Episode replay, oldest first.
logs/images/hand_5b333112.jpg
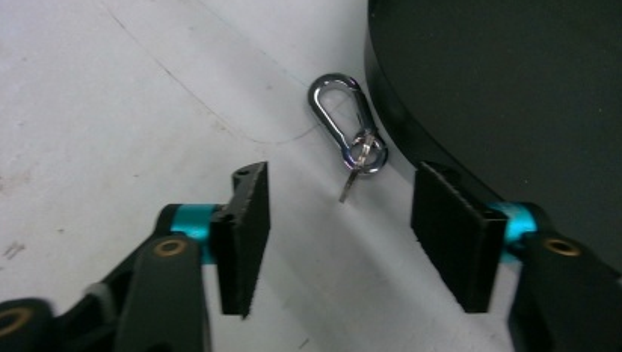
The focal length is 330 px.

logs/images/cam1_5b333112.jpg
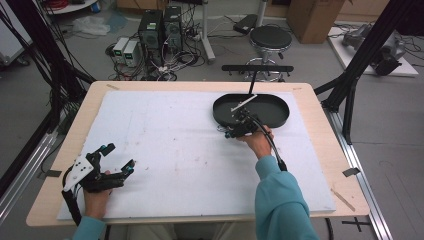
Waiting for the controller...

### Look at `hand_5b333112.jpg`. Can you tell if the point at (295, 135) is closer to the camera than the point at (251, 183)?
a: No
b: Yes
a

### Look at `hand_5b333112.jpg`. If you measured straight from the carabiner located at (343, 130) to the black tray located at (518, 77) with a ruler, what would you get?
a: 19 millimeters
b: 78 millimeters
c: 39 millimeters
b

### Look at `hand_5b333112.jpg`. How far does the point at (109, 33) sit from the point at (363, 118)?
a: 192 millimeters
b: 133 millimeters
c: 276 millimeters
b

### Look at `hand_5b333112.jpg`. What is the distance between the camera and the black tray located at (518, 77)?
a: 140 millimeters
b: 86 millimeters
a

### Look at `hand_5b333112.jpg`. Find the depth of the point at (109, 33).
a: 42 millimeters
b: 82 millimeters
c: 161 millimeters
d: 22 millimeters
c

